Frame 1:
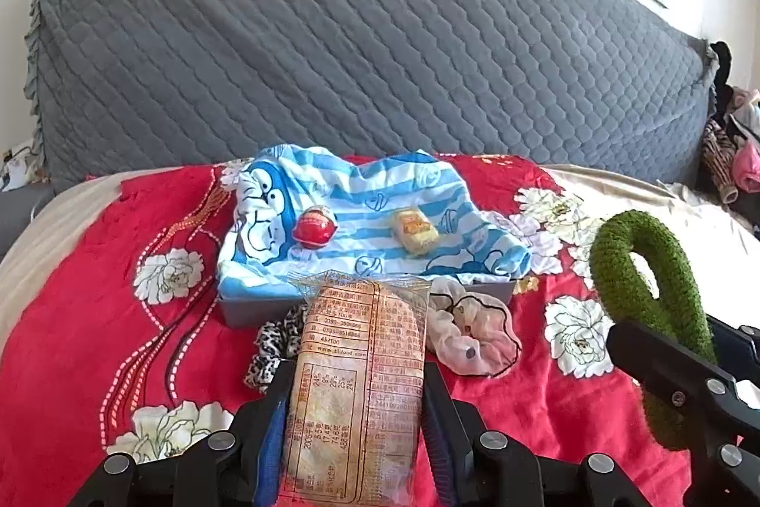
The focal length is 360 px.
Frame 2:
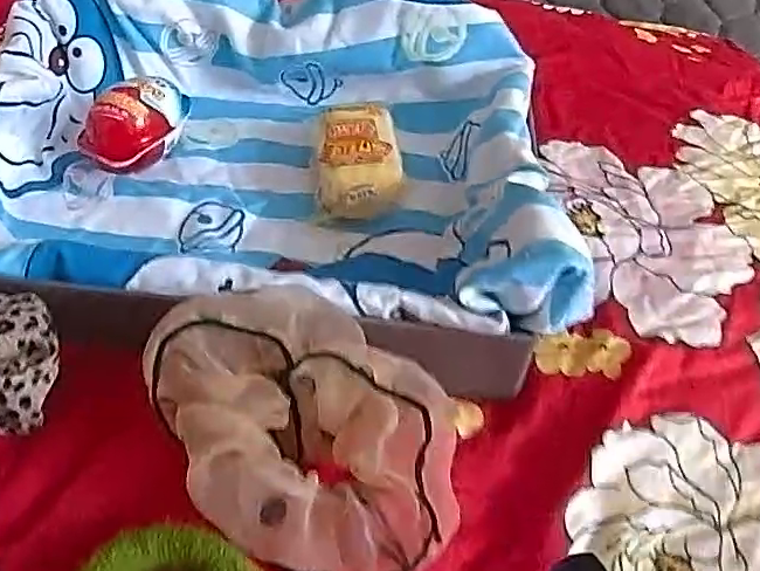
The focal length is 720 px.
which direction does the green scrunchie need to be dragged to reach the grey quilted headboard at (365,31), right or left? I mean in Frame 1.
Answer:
left
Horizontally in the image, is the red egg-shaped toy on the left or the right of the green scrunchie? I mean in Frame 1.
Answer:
left
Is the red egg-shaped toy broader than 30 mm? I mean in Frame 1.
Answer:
yep
